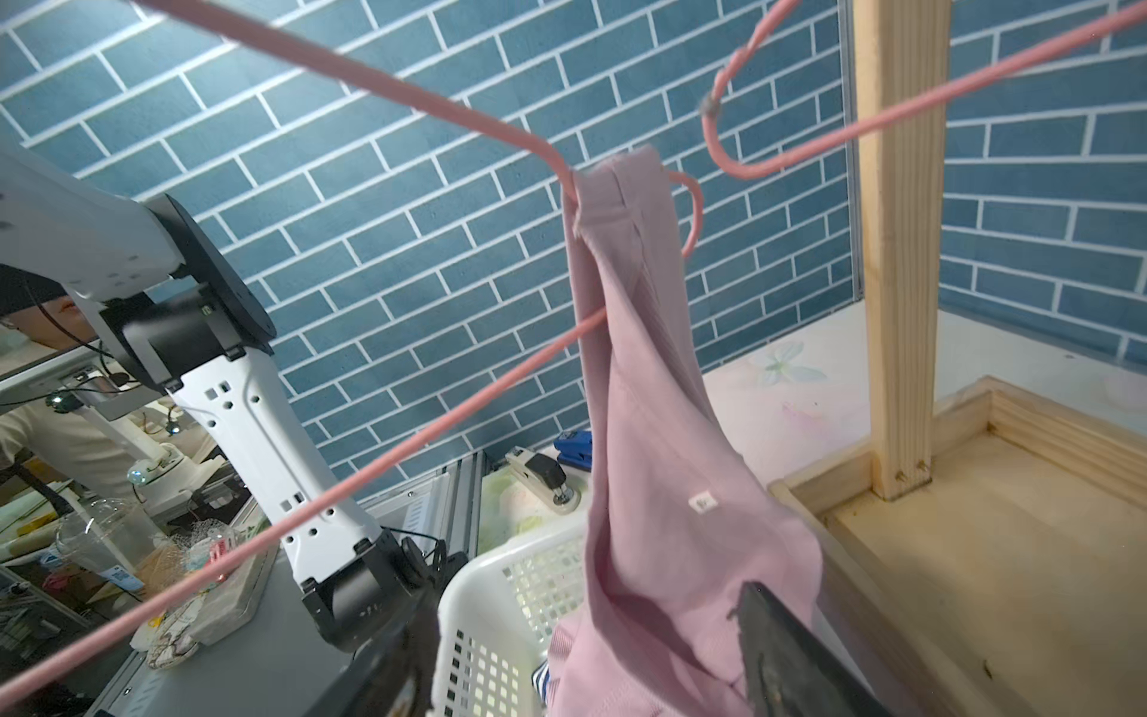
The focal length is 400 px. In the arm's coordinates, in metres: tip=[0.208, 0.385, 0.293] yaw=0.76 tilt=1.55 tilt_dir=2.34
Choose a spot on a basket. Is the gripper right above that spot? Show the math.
Basket: at (508, 596)
Spot straight below the gripper: below the picture
Gap right in the picture ≈ -0.139 m
Gap up in the picture ≈ 0.163 m
Picture right, in the arm's axes = (cos(yaw), sin(yaw)) = (cos(0.76), sin(0.76)) = (0.725, 0.689)
Picture up, in the arm's axes = (-sin(yaw), cos(yaw)) = (-0.689, 0.725)
Move = gap right × picture right + gap up × picture up = -0.139 × (0.725, 0.689) + 0.163 × (-0.689, 0.725) = (-0.213, 0.022) m
Target = tip + move = (0.208, 0.385) + (-0.213, 0.022) = (-0.005, 0.407) m
Length of the move = √((-0.213)² + 0.022²) = 0.214 m
Lined up (within 0.02 m)? 0.214 ≥ 0.02, so no
